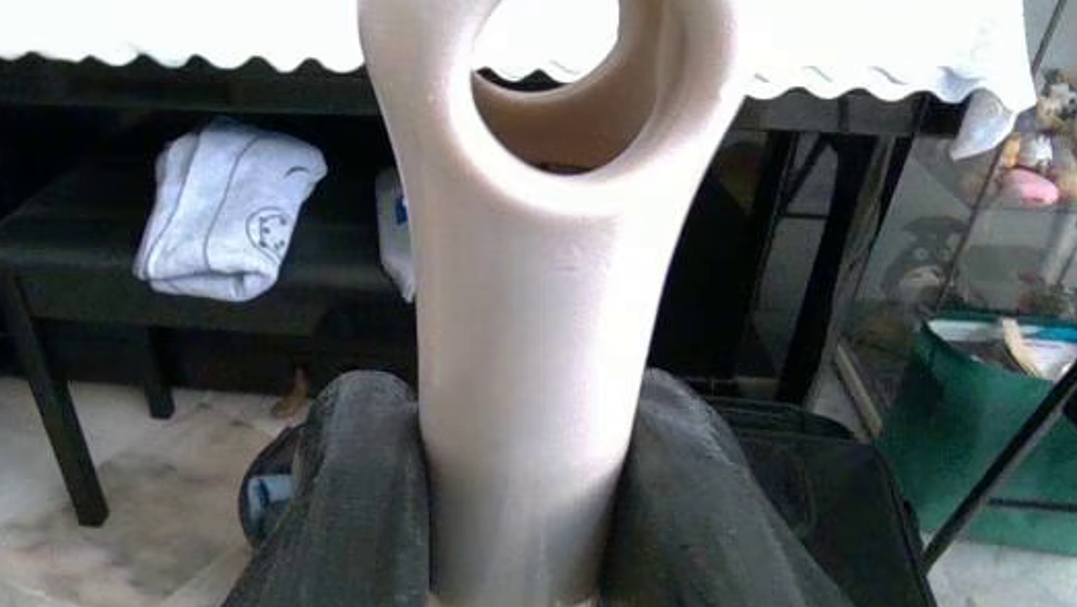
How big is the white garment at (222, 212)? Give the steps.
Actual size: about 14.6 cm
Edges: (158, 195), (291, 232)
Size in the image = sqrt((291 - 158)^2 + (232 - 195)^2) = 138 px
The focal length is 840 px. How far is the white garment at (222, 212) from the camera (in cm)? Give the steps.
Distance from the camera = focal length * actual size / size in the image = 840 * 14.6 / 138 = 88.9 cm
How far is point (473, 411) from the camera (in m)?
0.074
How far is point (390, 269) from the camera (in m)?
0.868
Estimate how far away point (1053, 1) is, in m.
1.003
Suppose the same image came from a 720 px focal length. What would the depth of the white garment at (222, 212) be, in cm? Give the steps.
Distance from the camera = focal length * actual size / size in the image = 720 * 14.6 / 138 = 76.2 cm
